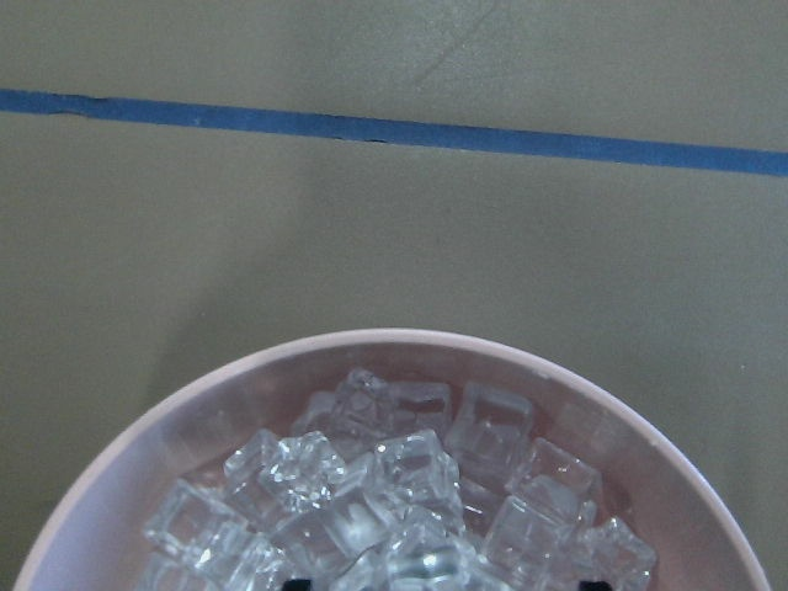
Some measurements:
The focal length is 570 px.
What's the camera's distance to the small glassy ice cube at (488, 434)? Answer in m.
0.189 metres.

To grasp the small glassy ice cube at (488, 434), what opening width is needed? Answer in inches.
1.0 inches.

